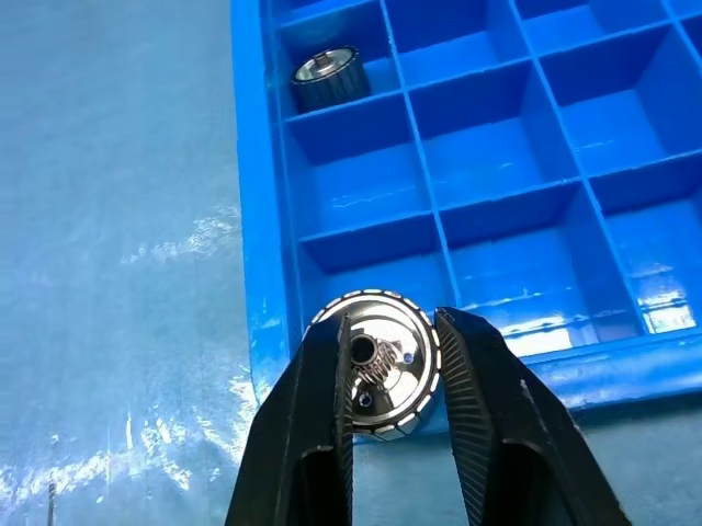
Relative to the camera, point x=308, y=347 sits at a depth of 8 cm.
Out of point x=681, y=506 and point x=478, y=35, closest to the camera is point x=681, y=506.
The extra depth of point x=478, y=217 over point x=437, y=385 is 6 cm.
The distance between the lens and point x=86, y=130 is 27 cm.
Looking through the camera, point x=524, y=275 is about 17 cm away.
